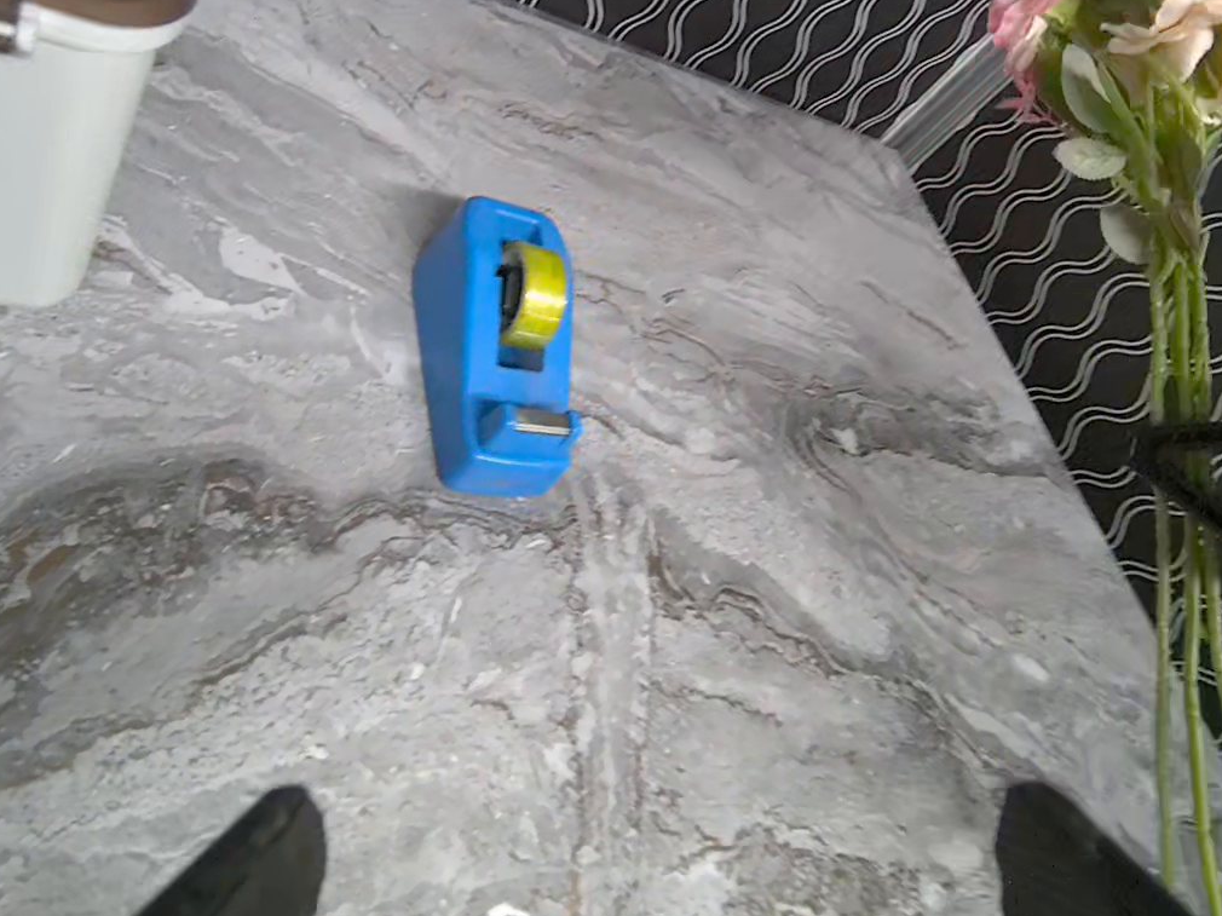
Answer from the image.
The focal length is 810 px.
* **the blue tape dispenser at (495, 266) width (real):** 6.2 cm
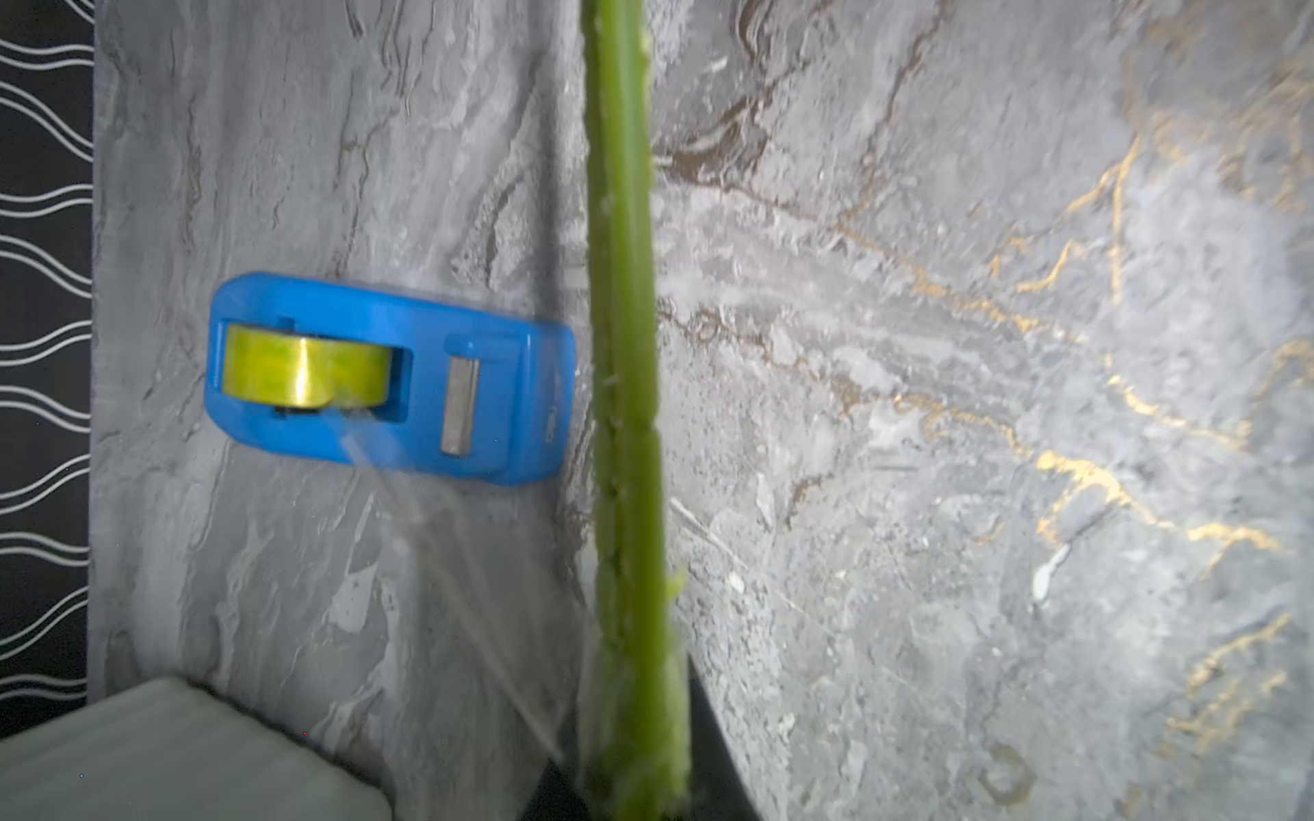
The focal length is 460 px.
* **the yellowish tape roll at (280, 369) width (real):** 1.9 cm
